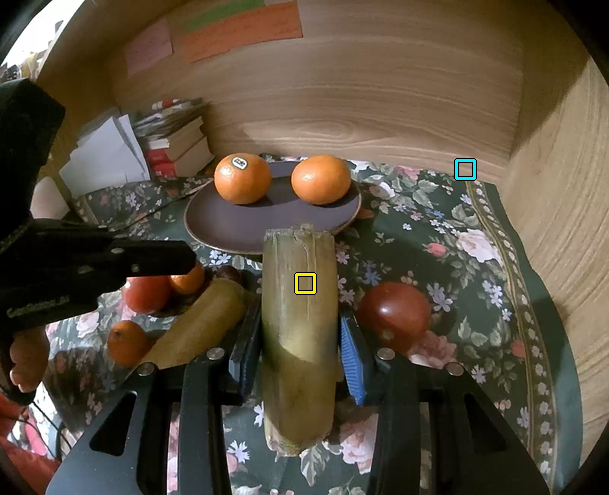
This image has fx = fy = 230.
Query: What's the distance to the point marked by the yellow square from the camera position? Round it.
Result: About 0.10m
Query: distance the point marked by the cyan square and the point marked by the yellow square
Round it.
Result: About 0.33m
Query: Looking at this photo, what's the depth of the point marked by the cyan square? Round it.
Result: About 0.27m
